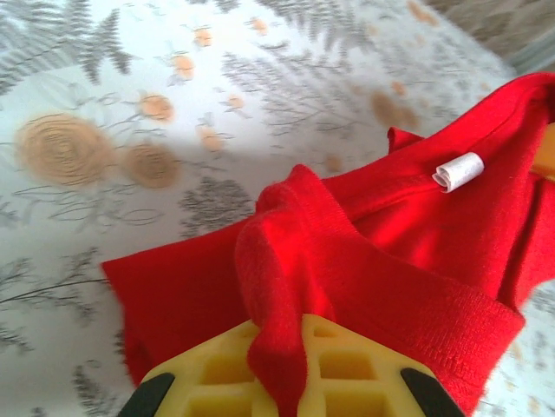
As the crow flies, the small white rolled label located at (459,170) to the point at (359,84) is 22.3 centimetres.
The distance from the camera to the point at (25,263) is 14.1 centimetres.
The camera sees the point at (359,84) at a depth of 34.0 centimetres.
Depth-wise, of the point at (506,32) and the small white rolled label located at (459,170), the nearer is the small white rolled label located at (459,170).
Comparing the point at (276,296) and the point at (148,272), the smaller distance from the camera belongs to the point at (276,296).
